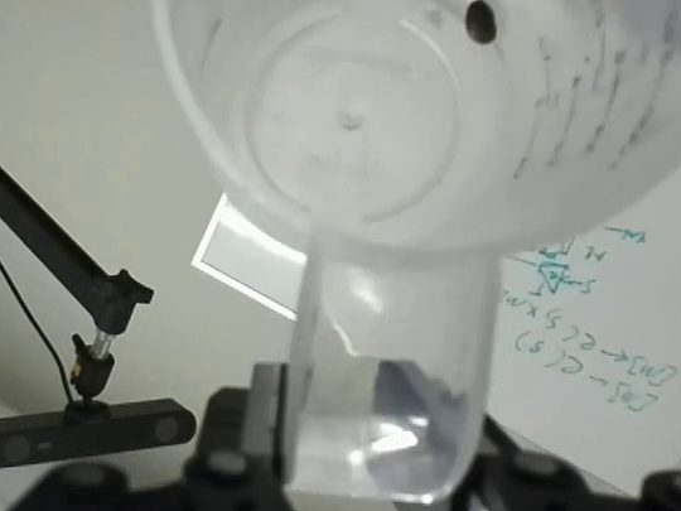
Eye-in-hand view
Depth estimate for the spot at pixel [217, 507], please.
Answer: 0.11 m
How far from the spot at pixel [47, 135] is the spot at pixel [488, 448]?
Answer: 2.46 m
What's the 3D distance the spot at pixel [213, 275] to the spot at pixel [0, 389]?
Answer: 0.91 m
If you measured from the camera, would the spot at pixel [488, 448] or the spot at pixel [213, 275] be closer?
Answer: the spot at pixel [488, 448]
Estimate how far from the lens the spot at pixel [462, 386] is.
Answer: 0.14 m
